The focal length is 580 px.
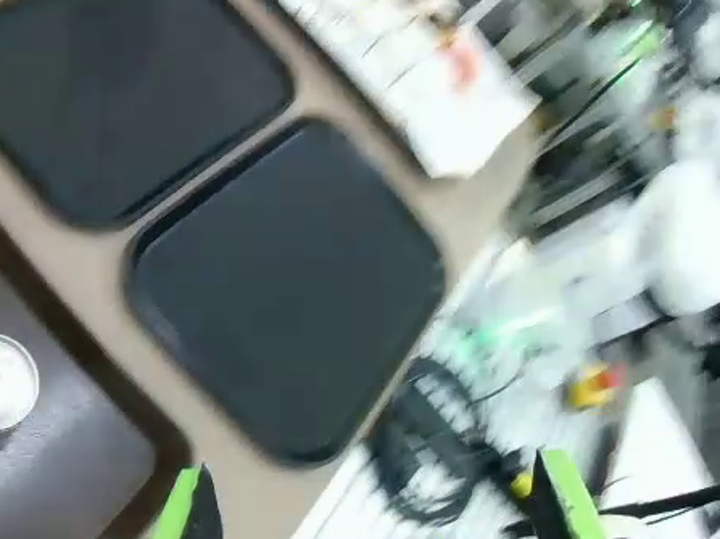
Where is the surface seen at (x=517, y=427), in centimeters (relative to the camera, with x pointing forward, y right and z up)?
(93.6, 26.8, -26.3)

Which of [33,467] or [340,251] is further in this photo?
[340,251]

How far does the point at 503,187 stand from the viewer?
856mm

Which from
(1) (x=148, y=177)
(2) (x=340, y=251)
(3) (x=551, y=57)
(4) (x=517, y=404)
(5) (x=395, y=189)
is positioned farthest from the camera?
(3) (x=551, y=57)

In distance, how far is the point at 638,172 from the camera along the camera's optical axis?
8.054ft

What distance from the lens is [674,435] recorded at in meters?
1.239

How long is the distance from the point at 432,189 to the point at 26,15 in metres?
0.519

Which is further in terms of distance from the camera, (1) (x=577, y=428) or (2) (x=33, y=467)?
(1) (x=577, y=428)

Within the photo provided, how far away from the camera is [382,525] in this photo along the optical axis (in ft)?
2.301

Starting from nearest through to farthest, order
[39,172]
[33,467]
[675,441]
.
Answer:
[33,467], [39,172], [675,441]

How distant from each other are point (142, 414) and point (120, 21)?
1.300ft

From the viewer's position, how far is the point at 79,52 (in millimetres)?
491

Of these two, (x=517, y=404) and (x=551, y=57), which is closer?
(x=517, y=404)

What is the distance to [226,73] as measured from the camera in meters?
0.594

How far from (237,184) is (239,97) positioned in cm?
10.7

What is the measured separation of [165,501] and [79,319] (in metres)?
0.150

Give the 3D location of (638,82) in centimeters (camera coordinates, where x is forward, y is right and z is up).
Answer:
(237.9, 127.8, 85.7)

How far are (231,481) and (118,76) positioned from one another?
15.24 inches

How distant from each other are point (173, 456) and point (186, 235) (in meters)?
0.193

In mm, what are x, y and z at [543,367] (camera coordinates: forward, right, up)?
(1007, 331, -174)

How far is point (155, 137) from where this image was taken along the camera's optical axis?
20.22 inches

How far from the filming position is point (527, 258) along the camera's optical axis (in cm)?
108.0

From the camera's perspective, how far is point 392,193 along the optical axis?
0.688 meters
